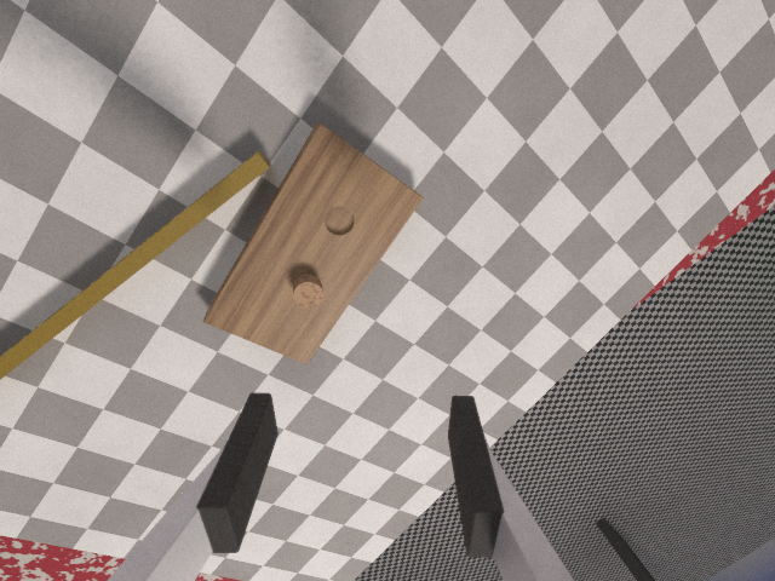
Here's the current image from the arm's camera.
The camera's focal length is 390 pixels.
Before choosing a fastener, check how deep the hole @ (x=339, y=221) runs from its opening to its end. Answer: approximately 0.003 meters
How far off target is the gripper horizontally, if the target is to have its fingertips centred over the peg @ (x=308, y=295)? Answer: approximately 0.017 meters
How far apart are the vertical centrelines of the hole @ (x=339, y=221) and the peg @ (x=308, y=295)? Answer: approximately 0.043 meters
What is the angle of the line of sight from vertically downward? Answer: approximately 29°
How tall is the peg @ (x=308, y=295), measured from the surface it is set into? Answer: approximately 0.011 meters
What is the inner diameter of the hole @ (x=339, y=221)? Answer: approximately 0.016 meters
